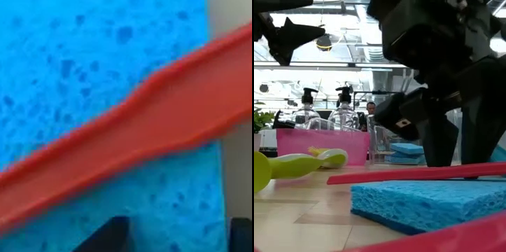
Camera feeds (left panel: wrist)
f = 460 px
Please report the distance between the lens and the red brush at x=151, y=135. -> Approximately 104 mm.
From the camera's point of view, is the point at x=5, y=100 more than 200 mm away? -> No
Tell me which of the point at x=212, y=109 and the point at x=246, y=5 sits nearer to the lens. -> The point at x=212, y=109, I think.
